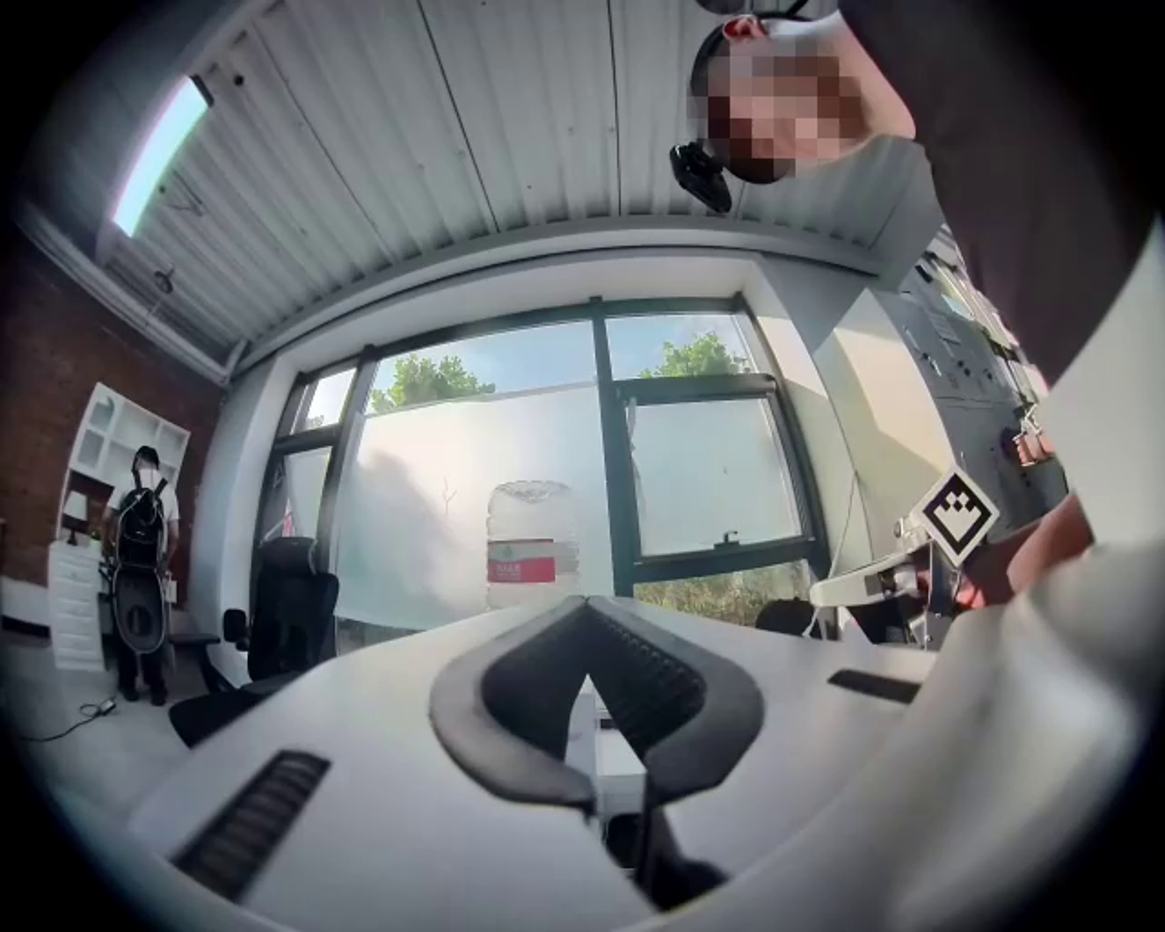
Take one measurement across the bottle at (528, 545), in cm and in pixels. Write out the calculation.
Actual size ~ 21.2 cm
Edge pixels: (488, 545), (576, 545)
Size in pixels = 576 - 488 = 88 px
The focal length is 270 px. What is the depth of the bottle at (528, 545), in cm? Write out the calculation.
Distance = focal length * actual size / size in pixels = 270 * 21.2 / 88 = 65.0 cm
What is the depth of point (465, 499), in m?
1.292
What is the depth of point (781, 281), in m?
1.121
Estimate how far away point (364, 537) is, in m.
1.290
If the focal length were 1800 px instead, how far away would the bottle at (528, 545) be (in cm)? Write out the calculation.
Distance = focal length * actual size / size in pixels = 1800 * 21.2 / 88 = 433.6 cm
